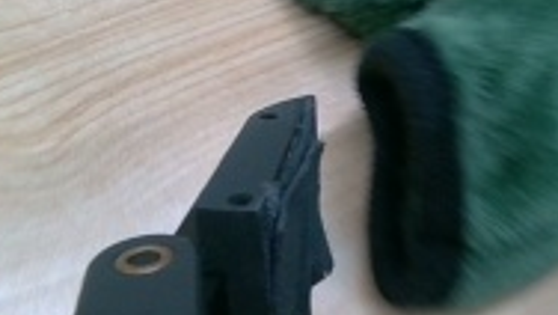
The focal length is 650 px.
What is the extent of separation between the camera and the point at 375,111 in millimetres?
122

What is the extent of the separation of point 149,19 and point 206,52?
1.5 centimetres

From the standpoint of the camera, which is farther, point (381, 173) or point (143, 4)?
point (143, 4)

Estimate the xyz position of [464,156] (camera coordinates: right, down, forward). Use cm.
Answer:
(3.6, 0.0, 12.1)

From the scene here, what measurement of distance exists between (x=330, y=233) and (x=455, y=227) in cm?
2.8

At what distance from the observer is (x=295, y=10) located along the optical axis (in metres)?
0.16

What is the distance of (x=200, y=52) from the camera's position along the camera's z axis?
0.15 meters

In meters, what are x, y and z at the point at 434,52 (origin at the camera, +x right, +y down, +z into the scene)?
(0.030, -0.021, 0.122)

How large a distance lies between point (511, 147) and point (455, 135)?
0.01 meters

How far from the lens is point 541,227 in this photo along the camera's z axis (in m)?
0.12

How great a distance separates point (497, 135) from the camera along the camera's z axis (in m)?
0.12

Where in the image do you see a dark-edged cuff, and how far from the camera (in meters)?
[411,173], 0.123 meters

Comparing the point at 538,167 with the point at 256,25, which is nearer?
the point at 538,167

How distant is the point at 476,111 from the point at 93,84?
80 millimetres

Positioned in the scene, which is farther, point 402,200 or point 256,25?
point 256,25

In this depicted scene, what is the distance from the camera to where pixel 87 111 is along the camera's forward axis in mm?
140

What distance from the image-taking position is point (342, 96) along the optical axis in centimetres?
15.2

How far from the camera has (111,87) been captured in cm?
14.4
